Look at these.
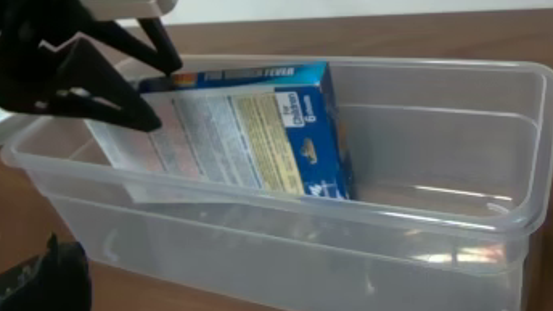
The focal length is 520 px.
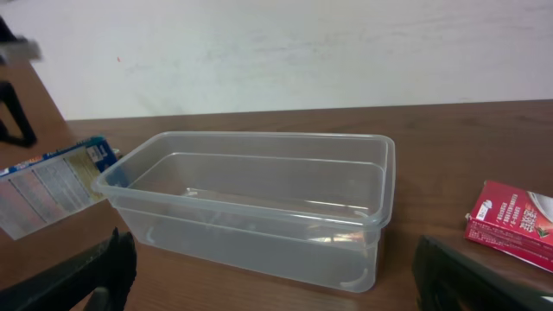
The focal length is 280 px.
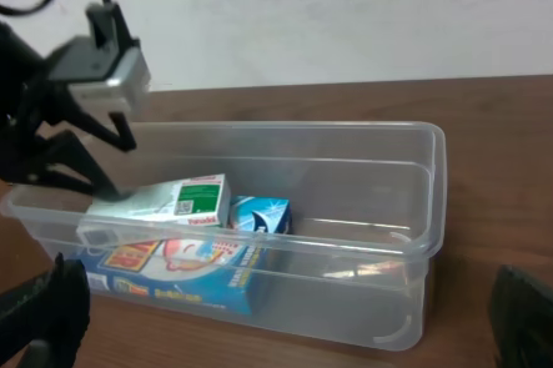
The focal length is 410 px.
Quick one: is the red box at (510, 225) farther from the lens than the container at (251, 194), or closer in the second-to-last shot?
closer
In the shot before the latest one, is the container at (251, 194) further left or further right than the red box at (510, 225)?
left
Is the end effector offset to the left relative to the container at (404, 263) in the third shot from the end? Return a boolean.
true
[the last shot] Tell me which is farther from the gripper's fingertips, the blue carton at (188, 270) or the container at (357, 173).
the container
